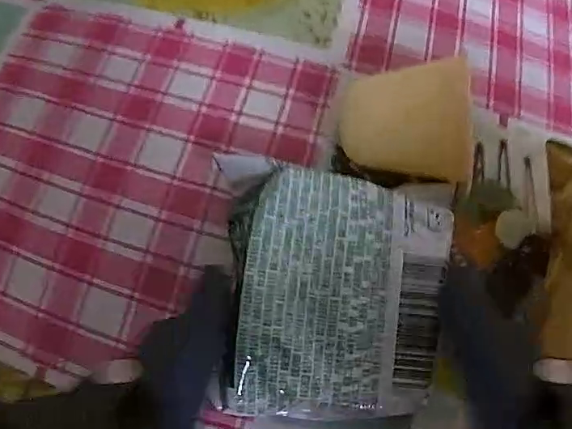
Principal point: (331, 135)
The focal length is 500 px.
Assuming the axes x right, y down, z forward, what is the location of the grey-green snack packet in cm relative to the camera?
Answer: (0.1, 3.4, 10.9)
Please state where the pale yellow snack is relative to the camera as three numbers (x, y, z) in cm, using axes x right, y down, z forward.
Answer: (2.1, -0.8, 13.0)
